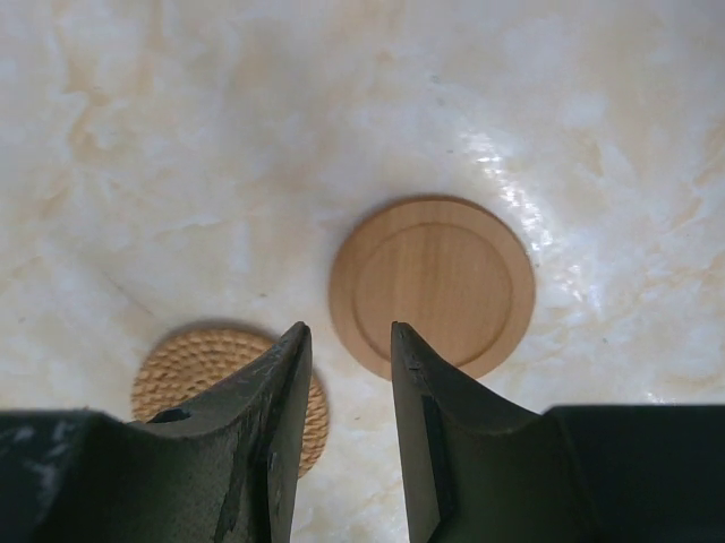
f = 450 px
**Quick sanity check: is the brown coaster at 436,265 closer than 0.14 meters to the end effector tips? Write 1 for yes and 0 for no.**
1

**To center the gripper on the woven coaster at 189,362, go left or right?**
left

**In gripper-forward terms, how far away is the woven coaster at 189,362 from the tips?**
approx. 0.024 meters

